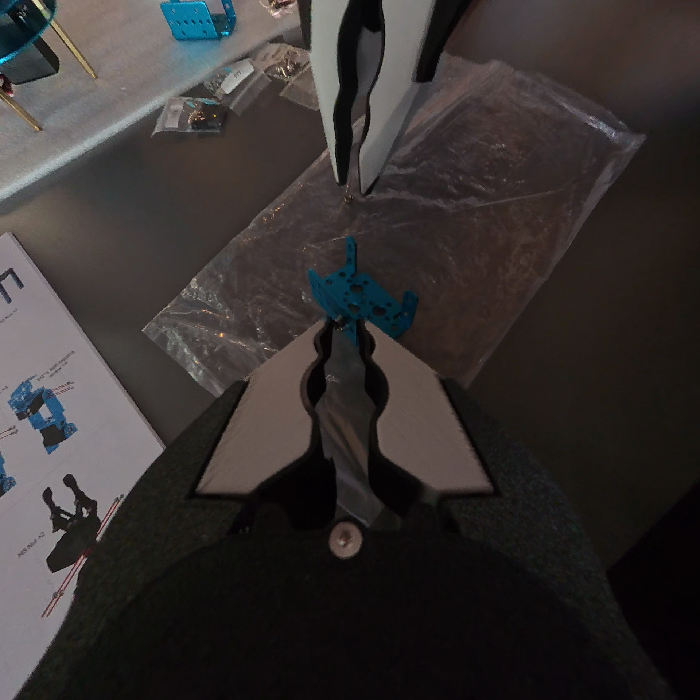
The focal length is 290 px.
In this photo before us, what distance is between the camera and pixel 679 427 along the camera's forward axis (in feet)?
0.46

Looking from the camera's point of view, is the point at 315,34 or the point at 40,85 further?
the point at 40,85

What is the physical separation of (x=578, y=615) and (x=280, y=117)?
30.7cm

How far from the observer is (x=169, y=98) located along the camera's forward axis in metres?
0.25

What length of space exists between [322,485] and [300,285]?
11.6 cm

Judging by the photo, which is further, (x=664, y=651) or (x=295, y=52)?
(x=295, y=52)

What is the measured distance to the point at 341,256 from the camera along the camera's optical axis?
18.7cm

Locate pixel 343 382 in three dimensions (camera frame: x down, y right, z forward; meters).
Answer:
(0.018, -0.003, 0.162)

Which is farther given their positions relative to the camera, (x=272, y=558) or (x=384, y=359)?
(x=384, y=359)

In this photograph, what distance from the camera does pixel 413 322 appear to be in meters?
0.17

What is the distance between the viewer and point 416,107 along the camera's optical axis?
0.501ft

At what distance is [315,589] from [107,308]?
0.22 meters

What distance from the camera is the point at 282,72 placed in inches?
9.79

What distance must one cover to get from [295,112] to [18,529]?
1.054ft

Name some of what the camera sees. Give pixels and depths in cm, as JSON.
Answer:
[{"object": "blue bracket", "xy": [359, 299], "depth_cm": 16.6}]

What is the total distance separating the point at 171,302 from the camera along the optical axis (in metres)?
0.19

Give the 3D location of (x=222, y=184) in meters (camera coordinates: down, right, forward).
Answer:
(-0.123, -0.095, 0.217)

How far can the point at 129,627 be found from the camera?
0.04 m
